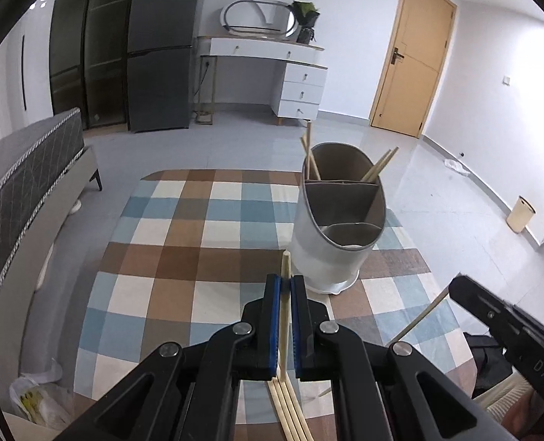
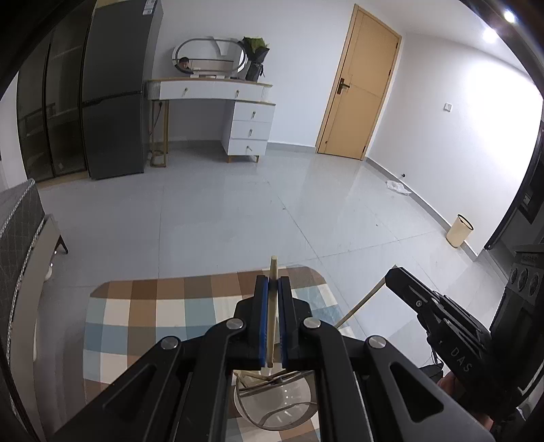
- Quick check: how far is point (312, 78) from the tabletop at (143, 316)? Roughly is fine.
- Roughly 2403 millimeters.
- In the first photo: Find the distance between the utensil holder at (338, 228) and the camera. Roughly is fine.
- Roughly 264 millimeters.
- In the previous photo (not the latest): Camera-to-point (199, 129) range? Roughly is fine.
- Roughly 1635 millimeters.
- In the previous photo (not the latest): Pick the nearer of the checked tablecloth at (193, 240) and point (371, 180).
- Point (371, 180).
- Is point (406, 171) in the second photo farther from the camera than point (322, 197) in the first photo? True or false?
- True.
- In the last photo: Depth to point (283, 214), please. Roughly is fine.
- Roughly 1318 millimeters.
